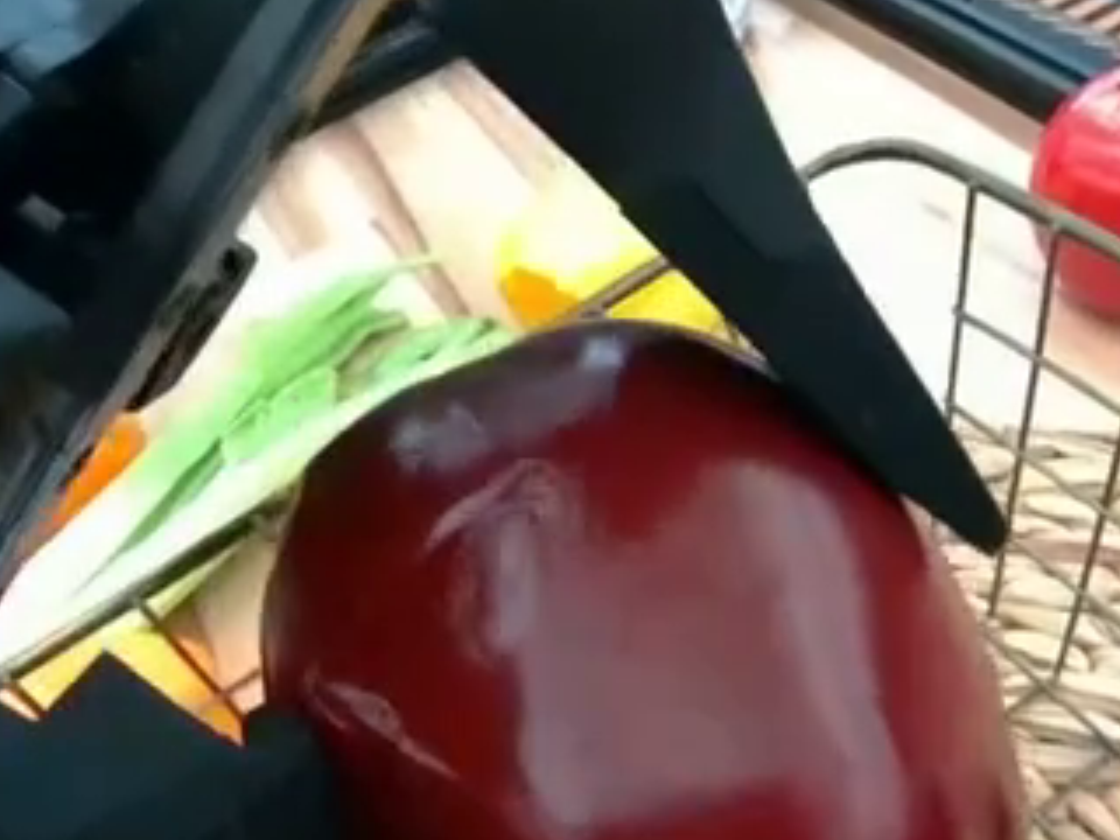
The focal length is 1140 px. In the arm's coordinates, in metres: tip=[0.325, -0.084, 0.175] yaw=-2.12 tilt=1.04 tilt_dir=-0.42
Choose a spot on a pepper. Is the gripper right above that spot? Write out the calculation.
Pepper: at (652, 750)
Going straight down, the gripper lands at: (767, 756)
Offset right in the image ≈ -0.007 m
Offset up in the image ≈ -0.007 m
Image right, in the arm's axes = (cos(yaw), sin(yaw)) = (cos(-2.12), sin(-2.12)) = (-0.522, -0.853)
Image up, in the arm's axes = (-sin(yaw), cos(yaw)) = (0.853, -0.522)
Move = offset right × image right + offset up × image up = -0.007 × (-0.522, -0.853) + (-0.007) × (0.853, -0.522) = (-0.002, 0.010) m
Target = tip + move = (0.325, -0.084) + (-0.002, 0.010) = (0.323, -0.074) m
Length of the move = √((-0.002)² + 0.010²) = 0.010 m
Lined up (within 0.02 m)? 0.010 < 0.02, so yes
